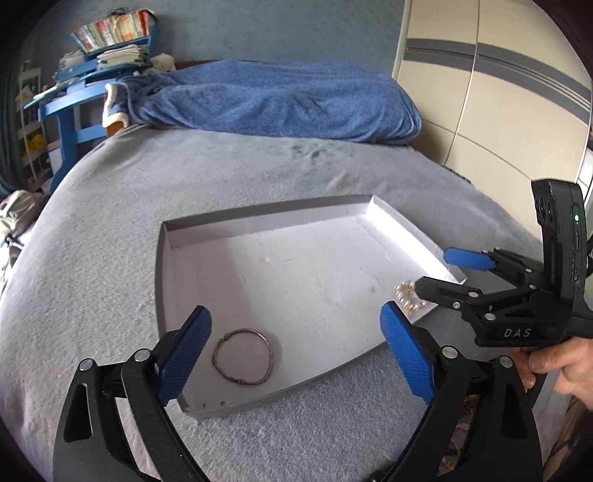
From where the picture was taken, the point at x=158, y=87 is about 65.0 cm away.
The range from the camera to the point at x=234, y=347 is 16.0 cm.
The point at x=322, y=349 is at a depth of 17.1 cm.
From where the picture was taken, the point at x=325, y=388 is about 14.4 cm away.
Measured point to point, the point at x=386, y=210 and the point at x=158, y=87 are 98.8 cm apart.
